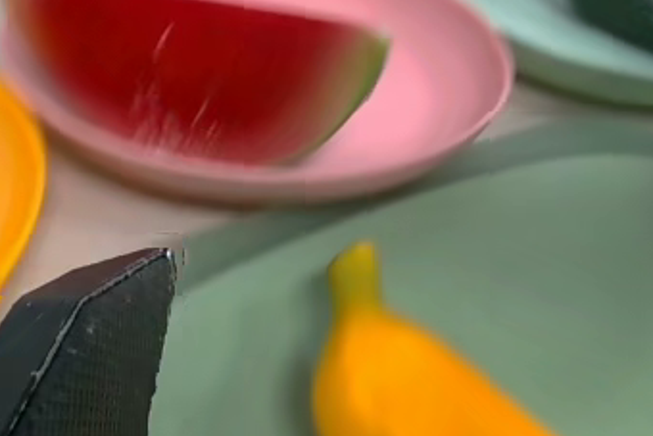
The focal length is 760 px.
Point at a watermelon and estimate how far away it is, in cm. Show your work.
Location: (194, 73)
Edges: (16, 37), (356, 108)
Size in pixels = √((356 − 16)² + (108 − 37)²) = 347 px
True size ≈ 12.2 cm
Distance = focal length × true size / size in pixels = 760 × 12.2 / 347 = 26.7 cm
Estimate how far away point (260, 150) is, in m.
0.25
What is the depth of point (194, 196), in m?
0.25
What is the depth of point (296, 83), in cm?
24.3
